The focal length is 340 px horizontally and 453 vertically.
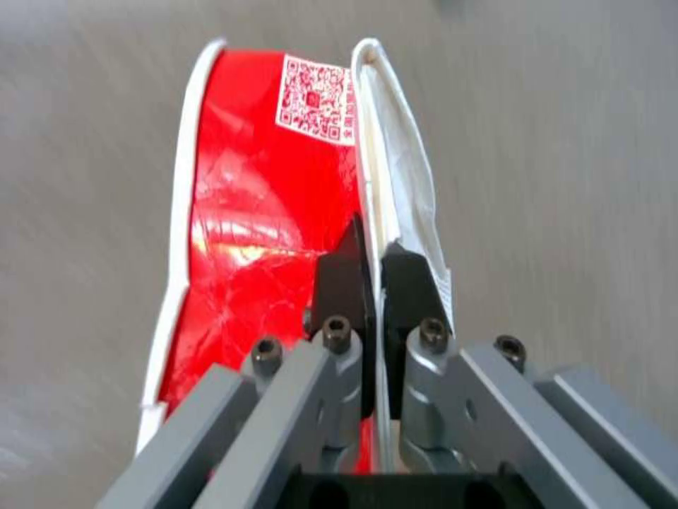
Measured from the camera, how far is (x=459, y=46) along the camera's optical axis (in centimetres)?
42.6

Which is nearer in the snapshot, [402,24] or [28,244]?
[28,244]

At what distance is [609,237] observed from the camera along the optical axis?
0.995 ft

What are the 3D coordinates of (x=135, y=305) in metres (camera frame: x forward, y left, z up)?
(0.286, 0.170, -0.031)

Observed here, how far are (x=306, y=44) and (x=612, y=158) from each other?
34.9 centimetres

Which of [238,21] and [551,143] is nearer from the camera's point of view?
[551,143]

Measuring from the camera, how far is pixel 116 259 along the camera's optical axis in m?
0.306

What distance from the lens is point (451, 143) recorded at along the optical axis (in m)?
0.356

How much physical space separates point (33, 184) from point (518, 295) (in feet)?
1.514

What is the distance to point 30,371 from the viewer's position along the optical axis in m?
0.264

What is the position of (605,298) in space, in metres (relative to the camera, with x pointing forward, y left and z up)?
(0.279, -0.214, -0.026)

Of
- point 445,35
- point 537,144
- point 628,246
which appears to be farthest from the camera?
point 445,35

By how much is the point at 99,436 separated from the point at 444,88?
0.402 meters

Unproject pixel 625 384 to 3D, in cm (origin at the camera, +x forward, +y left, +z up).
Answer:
(25.0, -20.6, -6.9)

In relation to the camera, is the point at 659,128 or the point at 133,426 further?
the point at 659,128

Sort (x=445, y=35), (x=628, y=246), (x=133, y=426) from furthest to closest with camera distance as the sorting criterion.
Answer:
(x=445, y=35) > (x=628, y=246) > (x=133, y=426)

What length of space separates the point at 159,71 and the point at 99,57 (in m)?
0.087

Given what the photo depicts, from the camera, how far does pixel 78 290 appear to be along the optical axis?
0.961 feet

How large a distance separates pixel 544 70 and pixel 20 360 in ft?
1.816

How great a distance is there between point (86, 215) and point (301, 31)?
29.3 cm

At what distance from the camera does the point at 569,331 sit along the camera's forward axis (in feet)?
0.878

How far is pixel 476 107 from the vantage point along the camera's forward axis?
1.242ft

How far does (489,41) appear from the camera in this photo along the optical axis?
429 mm
